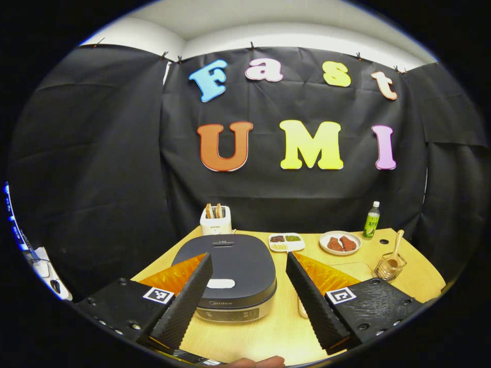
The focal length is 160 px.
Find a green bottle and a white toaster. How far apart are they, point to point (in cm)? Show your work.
Green bottle: at (372, 220), depth ≈ 58.5 cm
White toaster: at (215, 220), depth ≈ 56.2 cm
Difference across the image ≈ 67.5 cm
Depth difference = 58.5 - 56.2 = 2.3 cm
Distance = √(difference across the image² + depth difference²) = √(67.5² + 2.3²) = 67.5 cm
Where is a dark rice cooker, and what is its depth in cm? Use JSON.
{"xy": [230, 276], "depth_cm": 22.6}
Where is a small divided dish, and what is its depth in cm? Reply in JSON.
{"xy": [286, 242], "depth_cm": 66.3}
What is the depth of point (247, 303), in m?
0.187
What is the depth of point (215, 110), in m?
0.818
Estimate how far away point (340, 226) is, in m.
0.816
